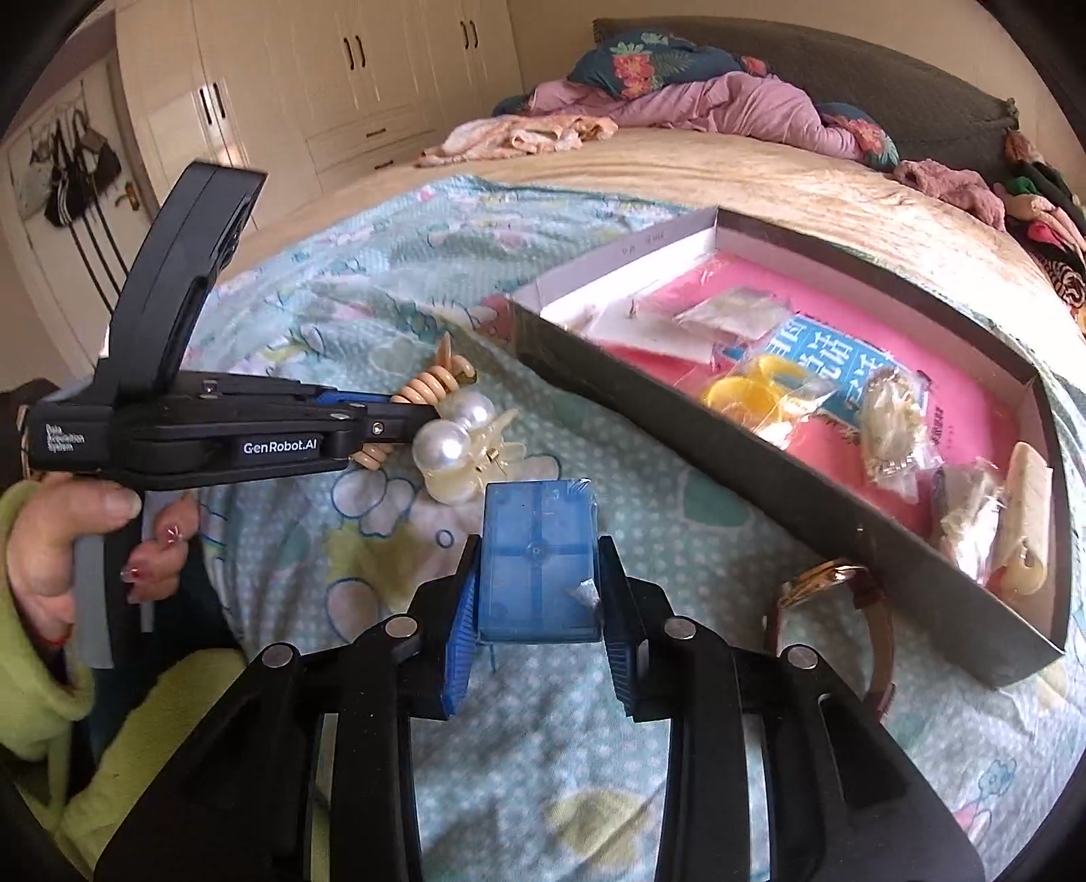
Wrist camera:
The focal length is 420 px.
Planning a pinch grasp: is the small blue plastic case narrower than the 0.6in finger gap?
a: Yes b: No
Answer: b
